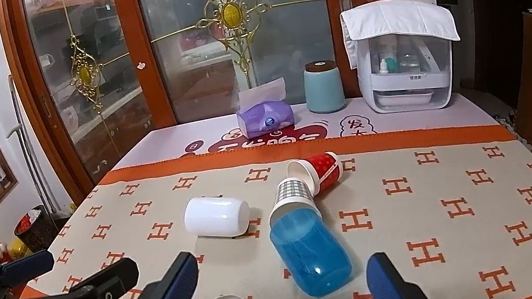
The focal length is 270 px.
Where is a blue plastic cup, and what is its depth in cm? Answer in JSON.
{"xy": [310, 253], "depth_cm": 30.7}
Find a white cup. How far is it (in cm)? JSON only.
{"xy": [217, 217], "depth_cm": 40.1}
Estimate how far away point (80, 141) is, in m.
1.156
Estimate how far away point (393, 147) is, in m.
0.541
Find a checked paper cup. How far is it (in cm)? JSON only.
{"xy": [294, 193], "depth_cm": 38.3}
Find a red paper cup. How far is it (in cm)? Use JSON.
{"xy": [321, 168], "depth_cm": 43.8}
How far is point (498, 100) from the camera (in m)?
2.272
